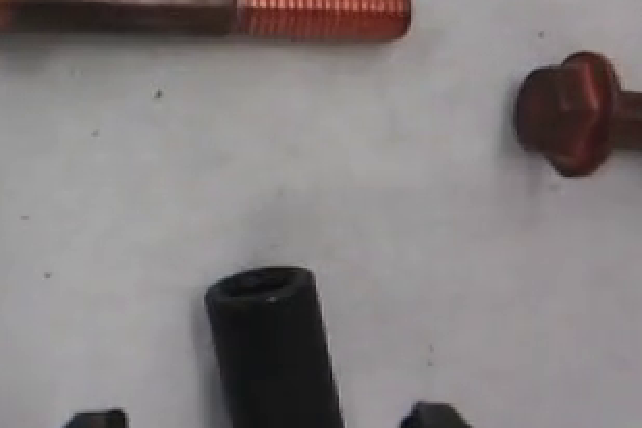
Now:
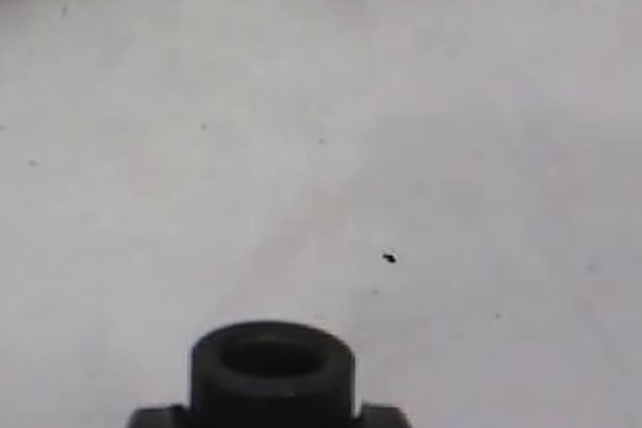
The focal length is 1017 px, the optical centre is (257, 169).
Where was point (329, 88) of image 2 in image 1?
[456, 298]
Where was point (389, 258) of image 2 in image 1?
out of view
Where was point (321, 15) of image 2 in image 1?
[478, 204]
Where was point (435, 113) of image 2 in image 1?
[576, 369]
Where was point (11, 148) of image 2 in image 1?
[28, 251]
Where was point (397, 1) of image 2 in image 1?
[579, 216]
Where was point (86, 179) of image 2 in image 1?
[110, 319]
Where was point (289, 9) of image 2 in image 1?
[442, 185]
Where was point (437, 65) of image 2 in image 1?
[600, 311]
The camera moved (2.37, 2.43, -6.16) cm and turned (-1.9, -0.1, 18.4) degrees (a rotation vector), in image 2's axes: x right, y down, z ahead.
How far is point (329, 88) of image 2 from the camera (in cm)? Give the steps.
Match in image 1: (456, 298)
Lens distortion: small
Without the rotation = (456, 298) rotated by (1.9, 0.1, -18.4) degrees = (482, 195)
Parallax in x = 482 - 329 = 153 px
Pixels from centre = 482 - 257 = 225 px
Depth = (focal length * move right - pixels from centre * move ahead) / parallax = (1017 * 2.37 - 225 * (-6.16)) / 153 = (2410.29 - (-1386)) / 153 = 3796.29 / 153 = 24.8 cm
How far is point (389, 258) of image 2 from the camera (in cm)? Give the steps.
Match in image 1: out of view, so can't triangulate
Depth ≈ 25.9 cm
